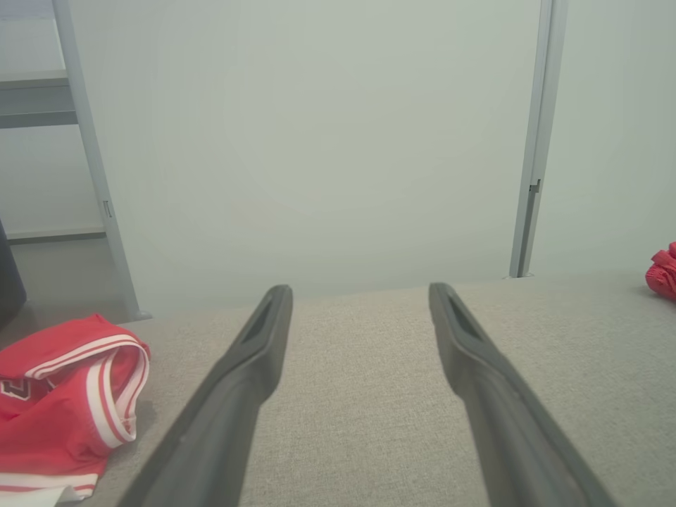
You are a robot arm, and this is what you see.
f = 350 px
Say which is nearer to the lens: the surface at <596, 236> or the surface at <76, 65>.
the surface at <76, 65>
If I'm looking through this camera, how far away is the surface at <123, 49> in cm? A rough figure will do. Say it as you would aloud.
sixty-seven centimetres
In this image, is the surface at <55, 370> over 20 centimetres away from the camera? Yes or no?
yes
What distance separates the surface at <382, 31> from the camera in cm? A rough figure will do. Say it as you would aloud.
seventy-one centimetres
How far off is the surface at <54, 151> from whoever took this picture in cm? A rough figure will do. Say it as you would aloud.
two hundred forty-six centimetres
